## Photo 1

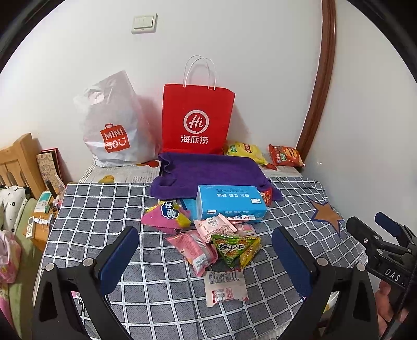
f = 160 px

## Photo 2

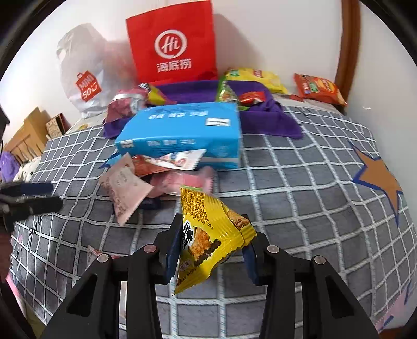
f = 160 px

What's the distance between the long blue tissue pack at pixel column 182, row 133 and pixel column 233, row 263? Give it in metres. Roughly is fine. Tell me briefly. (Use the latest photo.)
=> About 0.14 metres, straight-line.
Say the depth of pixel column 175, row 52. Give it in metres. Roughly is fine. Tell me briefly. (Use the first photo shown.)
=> I'd say 0.42 metres.
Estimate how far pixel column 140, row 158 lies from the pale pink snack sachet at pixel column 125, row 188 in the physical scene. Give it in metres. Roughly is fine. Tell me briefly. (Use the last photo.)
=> Somewhere around 0.04 metres.
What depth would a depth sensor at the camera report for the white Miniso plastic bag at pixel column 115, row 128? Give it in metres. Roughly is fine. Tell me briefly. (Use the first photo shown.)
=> Around 0.42 metres.
